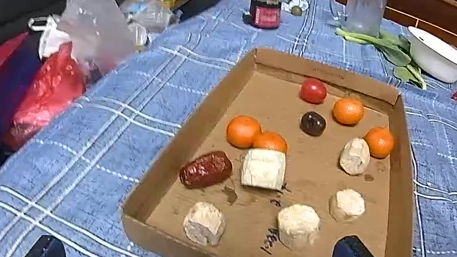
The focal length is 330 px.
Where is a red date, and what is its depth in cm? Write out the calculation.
Pixel: (211, 167)
Opposite edges: (181, 181), (229, 160)
Apparent span = √((229 - 181)² + (181 - 160)²) = 52 px
Actual span ≈ 4.4 cm
Depth = focal length · actual span / apparent span = 330 · 4.4 / 52 = 27.9 cm
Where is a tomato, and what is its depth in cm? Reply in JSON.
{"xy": [313, 91], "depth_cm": 36.9}
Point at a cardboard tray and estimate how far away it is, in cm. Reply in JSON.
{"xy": [249, 216], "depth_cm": 25.6}
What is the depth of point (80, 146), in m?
0.30
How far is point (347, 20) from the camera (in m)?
0.57
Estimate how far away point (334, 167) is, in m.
0.30
